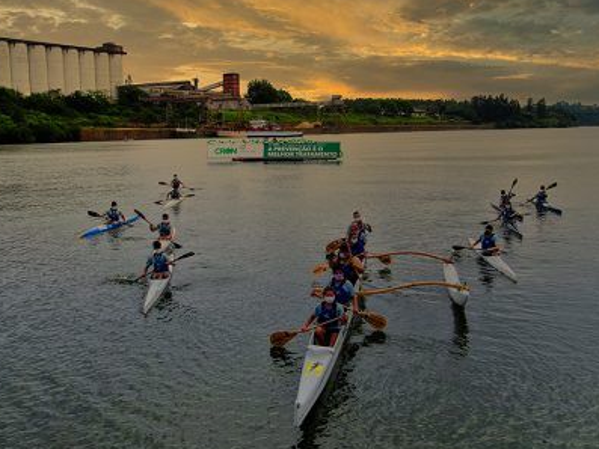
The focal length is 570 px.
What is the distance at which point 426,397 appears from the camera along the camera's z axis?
63.4ft

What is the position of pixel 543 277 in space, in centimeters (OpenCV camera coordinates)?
(1426, 314, 3389)

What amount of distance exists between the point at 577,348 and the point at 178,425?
16067 mm

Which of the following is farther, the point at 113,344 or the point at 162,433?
the point at 113,344

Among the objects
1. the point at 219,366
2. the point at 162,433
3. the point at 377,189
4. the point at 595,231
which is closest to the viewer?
the point at 162,433

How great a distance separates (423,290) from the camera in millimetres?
31530

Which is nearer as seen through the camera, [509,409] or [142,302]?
[509,409]

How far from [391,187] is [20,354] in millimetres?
62150

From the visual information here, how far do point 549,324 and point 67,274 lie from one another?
26.8 meters

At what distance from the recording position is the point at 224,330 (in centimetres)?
2522

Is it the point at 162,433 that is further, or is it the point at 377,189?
the point at 377,189

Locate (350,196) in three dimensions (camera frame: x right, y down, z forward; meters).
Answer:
(6.22, -3.38, 70.13)

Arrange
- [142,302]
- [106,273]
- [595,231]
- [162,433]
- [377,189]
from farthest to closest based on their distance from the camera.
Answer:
[377,189] > [595,231] > [106,273] > [142,302] > [162,433]

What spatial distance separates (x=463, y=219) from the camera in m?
53.7

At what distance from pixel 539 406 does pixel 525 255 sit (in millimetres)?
22445

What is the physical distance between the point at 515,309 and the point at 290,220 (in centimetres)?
2778

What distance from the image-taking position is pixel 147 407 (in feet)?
60.7

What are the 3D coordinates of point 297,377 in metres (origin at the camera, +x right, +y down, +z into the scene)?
(-0.06, 5.53, 20.68)

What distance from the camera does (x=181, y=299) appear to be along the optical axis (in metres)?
29.8

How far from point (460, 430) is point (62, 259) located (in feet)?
97.6

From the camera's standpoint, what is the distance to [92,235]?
150 ft

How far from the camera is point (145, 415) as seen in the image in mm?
18036

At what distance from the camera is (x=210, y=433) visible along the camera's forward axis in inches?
667
